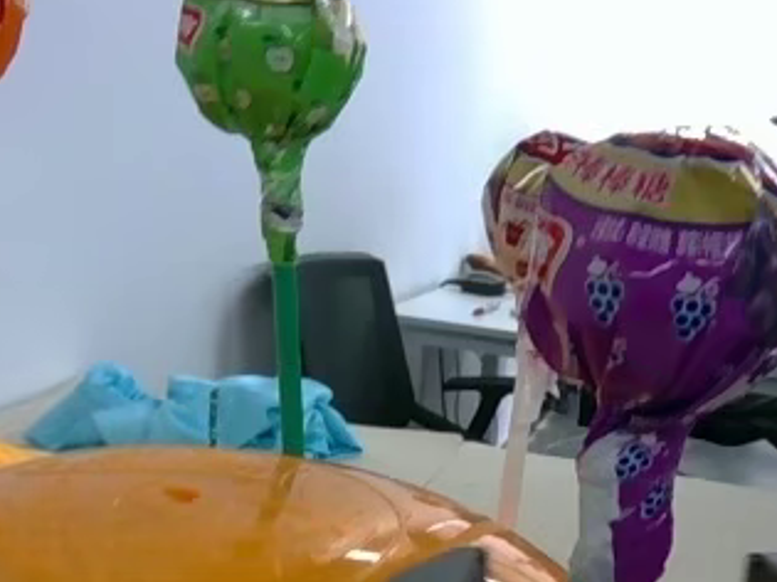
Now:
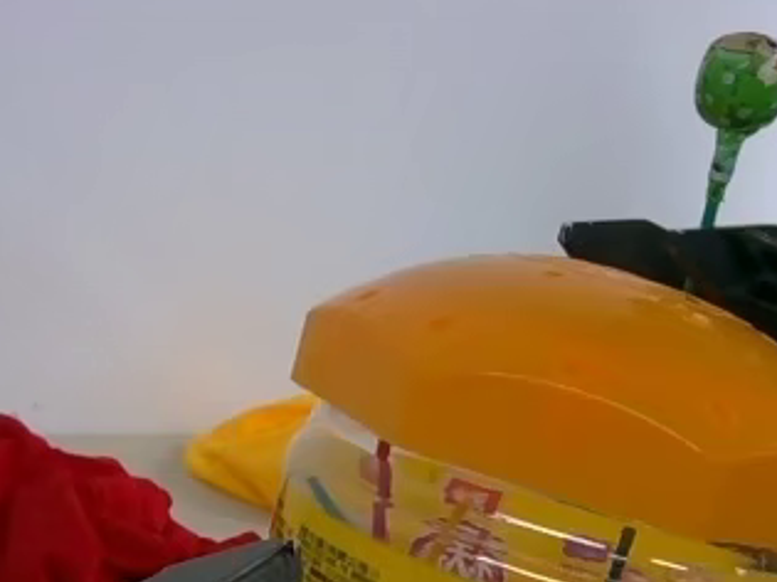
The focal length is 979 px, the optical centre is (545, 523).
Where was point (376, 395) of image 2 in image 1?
out of view
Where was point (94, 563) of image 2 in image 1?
out of view
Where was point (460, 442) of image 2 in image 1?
out of view
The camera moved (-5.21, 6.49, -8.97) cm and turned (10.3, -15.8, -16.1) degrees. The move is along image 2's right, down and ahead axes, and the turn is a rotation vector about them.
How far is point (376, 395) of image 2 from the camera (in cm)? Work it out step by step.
In image 1: out of view, so can't triangulate
Depth ≈ 17.4 cm
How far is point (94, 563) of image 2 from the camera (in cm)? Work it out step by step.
In image 1: out of view, so can't triangulate
Depth ≈ 43.9 cm
